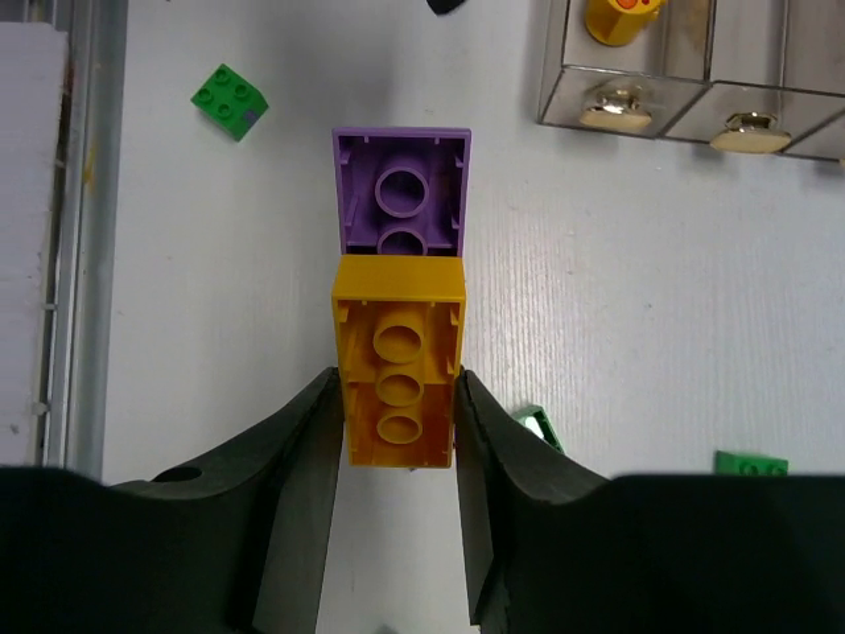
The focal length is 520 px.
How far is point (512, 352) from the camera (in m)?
0.324
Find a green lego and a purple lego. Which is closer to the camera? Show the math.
Green lego: at (227, 98), depth ≈ 32.0 cm
Purple lego: at (400, 177), depth ≈ 12.9 cm
Depths: 12.9 < 32.0
Closer: purple lego
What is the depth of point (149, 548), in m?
0.049
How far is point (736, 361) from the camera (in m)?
0.323
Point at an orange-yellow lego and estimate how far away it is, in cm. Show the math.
Location: (398, 304)
Endpoints: (338, 361), (460, 361)
Size in pixels = 460 − 338 = 122 px
Real size ≈ 3.1 cm
Distance = focal length × real size ÷ size in pixels = 520 × 3.1 ÷ 122 = 13.2 cm
